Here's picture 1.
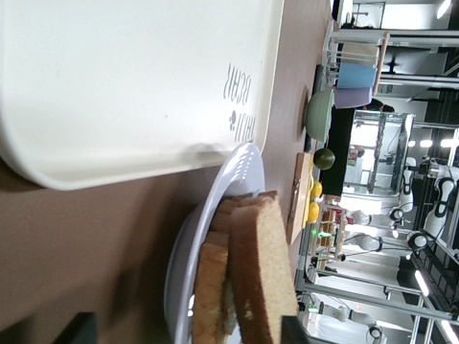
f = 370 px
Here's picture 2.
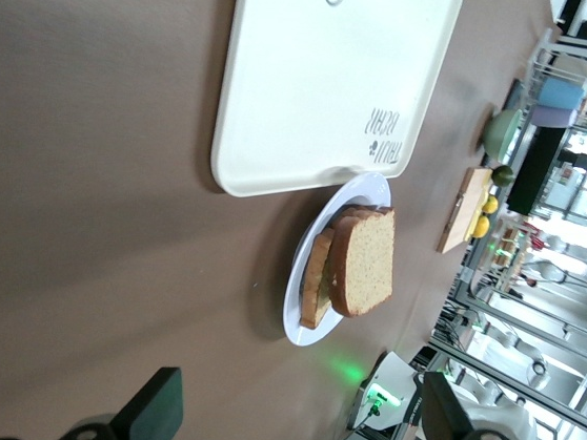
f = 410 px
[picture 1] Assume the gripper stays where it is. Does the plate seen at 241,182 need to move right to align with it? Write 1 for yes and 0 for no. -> 0
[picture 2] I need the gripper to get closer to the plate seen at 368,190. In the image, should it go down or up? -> up
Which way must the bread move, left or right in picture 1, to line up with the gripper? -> left
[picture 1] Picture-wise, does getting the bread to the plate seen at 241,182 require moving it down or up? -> up
